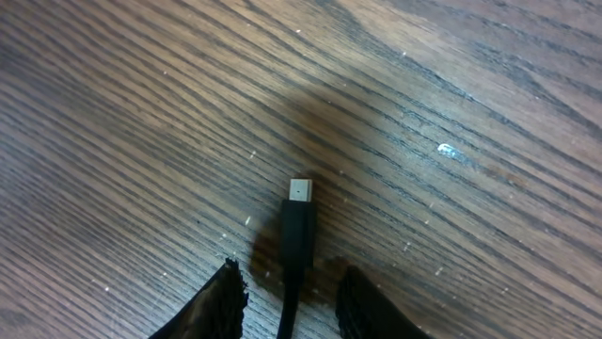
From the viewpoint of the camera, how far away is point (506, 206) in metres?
0.093

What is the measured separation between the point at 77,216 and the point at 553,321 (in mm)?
165

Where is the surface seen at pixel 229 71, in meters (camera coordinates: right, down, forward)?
(-0.023, -0.033, 0.103)

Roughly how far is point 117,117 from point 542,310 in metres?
0.154

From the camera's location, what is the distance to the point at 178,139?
0.349 ft

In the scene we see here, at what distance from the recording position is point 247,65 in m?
0.102

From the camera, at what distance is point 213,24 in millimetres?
103

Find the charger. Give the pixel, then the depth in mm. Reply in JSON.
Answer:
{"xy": [298, 224], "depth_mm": 98}

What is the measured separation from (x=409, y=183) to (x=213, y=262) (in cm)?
7.1

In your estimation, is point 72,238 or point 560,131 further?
point 72,238

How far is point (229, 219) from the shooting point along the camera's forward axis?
10.5 centimetres

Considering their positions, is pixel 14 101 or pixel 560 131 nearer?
pixel 560 131

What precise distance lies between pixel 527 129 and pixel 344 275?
72 mm

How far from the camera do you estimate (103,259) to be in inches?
4.42

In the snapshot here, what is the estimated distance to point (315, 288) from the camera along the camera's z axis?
0.102 m

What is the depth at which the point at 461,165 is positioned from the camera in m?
0.094

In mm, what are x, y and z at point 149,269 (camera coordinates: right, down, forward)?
(-54, 37, 110)
